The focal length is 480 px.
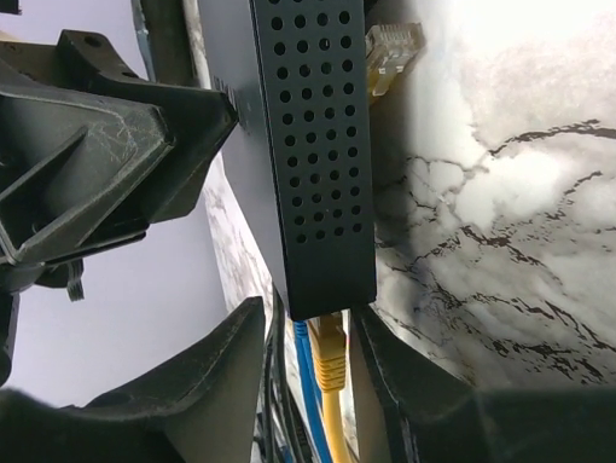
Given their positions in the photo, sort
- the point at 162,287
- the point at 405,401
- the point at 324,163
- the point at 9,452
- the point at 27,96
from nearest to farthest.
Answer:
the point at 9,452, the point at 405,401, the point at 324,163, the point at 27,96, the point at 162,287

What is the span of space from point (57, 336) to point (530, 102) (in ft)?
2.41

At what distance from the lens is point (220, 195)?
493mm

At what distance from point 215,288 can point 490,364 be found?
654 mm

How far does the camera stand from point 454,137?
10.9 cm

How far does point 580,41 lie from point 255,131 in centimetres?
7.4

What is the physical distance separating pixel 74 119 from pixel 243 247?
278 mm

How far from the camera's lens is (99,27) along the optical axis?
0.59 m

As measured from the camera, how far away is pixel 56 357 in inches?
27.01

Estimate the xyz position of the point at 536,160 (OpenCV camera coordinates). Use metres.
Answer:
(0.043, -0.013, 0.087)

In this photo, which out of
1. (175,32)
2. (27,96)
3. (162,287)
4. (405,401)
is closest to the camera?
(405,401)

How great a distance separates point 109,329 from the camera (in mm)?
699

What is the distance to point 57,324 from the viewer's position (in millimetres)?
672

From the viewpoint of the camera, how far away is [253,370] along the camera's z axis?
4.57 inches

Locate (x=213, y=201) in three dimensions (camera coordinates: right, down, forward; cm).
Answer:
(-11.3, -3.6, 57.3)

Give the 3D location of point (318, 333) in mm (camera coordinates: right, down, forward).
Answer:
(3, 31, 142)

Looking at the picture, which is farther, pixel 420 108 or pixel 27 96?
pixel 27 96

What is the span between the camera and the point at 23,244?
172 mm

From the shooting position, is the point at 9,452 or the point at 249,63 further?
the point at 249,63

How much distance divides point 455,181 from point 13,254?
0.512 feet

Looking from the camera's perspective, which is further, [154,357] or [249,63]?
[154,357]

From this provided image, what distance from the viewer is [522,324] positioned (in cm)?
10.0

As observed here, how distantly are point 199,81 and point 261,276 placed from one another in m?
0.20
